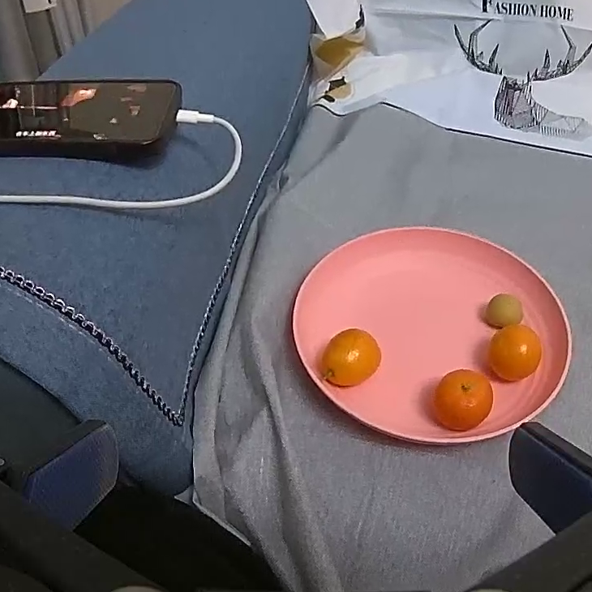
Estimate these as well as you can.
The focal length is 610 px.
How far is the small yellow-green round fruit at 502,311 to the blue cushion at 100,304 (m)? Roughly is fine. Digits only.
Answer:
0.28
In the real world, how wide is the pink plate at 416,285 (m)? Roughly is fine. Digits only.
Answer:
0.20
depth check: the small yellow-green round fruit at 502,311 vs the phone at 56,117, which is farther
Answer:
small yellow-green round fruit
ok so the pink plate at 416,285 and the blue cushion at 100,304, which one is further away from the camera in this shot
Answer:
pink plate
